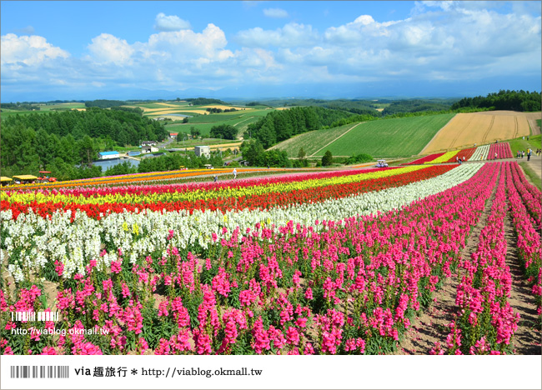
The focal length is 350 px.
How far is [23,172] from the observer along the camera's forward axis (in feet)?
227

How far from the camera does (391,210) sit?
53.0 feet

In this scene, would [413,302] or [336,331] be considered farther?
[413,302]

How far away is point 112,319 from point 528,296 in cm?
908

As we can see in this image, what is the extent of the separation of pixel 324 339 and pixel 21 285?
629cm

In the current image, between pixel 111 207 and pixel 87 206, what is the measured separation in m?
0.92

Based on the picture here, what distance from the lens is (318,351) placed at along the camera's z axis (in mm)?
5719

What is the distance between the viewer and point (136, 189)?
24375mm

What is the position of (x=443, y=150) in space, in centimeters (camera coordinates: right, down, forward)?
(3786, -981, 7612)

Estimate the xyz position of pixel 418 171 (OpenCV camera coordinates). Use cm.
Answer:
(1587, -256, 3734)

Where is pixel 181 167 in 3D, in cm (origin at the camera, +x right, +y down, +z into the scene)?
(-1593, -482, 6153)

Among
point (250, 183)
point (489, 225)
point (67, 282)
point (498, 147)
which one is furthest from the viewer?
point (498, 147)

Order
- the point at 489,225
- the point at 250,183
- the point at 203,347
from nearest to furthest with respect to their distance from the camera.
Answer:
the point at 203,347, the point at 489,225, the point at 250,183

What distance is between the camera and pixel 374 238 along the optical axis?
1092 centimetres

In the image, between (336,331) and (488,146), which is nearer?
(336,331)

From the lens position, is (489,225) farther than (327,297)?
Yes

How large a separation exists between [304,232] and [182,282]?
533cm

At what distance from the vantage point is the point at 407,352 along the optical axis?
580 centimetres

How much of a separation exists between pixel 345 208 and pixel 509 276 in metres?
9.88

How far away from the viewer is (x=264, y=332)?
4684mm

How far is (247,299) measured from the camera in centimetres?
580

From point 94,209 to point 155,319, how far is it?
10427 mm

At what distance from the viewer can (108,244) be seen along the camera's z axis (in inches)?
436
